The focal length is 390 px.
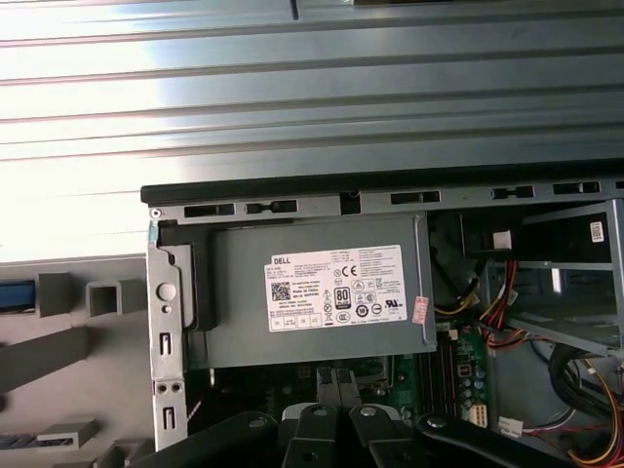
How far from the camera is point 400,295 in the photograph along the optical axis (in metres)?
0.215

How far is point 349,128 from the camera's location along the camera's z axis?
1.254ft

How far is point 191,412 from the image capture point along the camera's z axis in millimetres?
205

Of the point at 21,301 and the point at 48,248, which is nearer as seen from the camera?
the point at 21,301

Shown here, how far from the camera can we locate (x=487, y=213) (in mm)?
218

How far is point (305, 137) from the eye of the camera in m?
0.381

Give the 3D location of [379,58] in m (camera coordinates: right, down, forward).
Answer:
(0.068, -0.183, 0.387)

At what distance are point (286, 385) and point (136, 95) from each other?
0.314 m

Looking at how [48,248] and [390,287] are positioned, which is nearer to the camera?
[390,287]

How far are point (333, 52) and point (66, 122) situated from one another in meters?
0.274

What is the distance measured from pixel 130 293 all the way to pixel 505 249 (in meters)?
0.298

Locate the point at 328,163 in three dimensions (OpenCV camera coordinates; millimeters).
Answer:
(16, -75, 380)

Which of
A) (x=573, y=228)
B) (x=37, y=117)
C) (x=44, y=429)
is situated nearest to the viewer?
(x=573, y=228)

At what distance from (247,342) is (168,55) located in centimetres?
31.4

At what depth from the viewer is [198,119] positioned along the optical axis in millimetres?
379

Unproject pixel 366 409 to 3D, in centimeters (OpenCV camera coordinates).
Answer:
(1.7, 5.2, 11.8)

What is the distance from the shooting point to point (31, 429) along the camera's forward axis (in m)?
0.352

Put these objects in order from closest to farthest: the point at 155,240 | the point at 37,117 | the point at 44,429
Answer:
the point at 155,240 → the point at 44,429 → the point at 37,117

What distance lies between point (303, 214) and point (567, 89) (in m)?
0.353

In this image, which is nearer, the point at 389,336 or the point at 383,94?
the point at 389,336

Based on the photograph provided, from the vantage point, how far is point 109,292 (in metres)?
0.343

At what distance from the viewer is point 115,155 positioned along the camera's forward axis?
1.231 feet

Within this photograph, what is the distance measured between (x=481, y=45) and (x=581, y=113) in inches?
4.89
